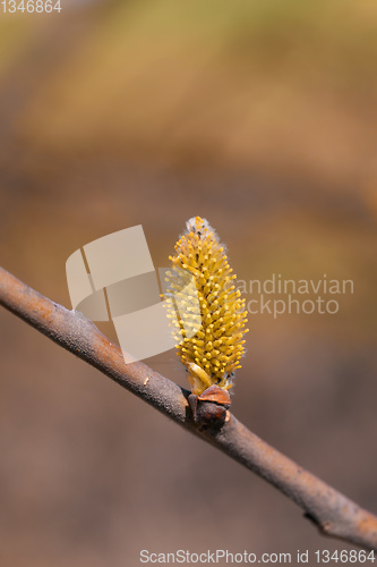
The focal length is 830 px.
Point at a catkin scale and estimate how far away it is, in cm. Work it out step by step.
Position in the image: (214, 310)
Edge pixels: (196, 217), (219, 387)
Size in pixels = √((219 - 196)² + (387 - 217)²) = 172 px
Physical size ≈ 3.4 cm
Depth = focal length · physical size / size in pixels = 830 · 3.4 / 172 = 16.4 cm
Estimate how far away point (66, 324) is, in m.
0.156
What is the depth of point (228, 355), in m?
0.168
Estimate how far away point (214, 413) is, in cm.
16.1
